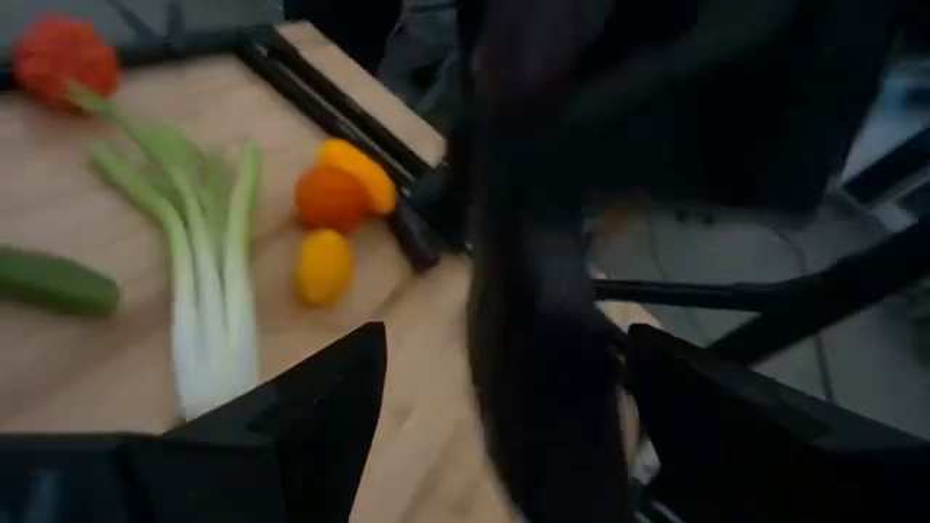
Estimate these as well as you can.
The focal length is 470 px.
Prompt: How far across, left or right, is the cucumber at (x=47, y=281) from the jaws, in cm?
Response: From here, 30.9 centimetres to the left.

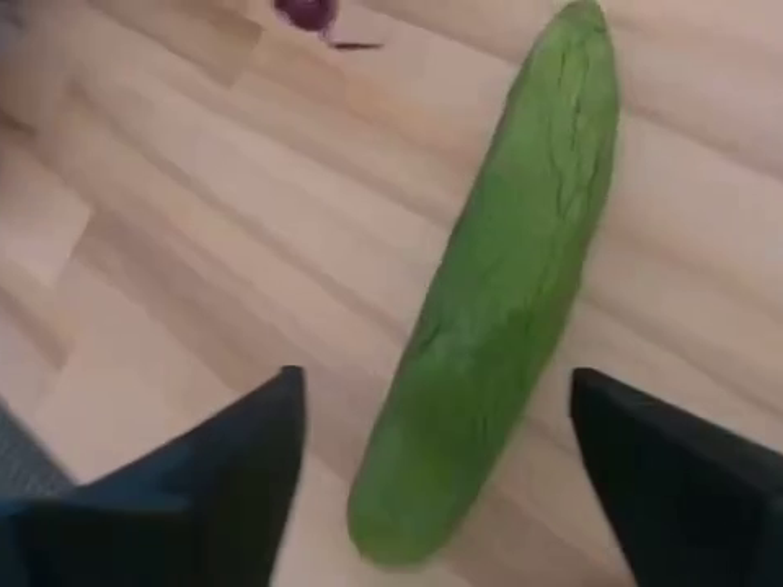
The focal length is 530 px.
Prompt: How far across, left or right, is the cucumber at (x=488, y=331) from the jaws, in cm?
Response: From here, 1.1 centimetres to the right.

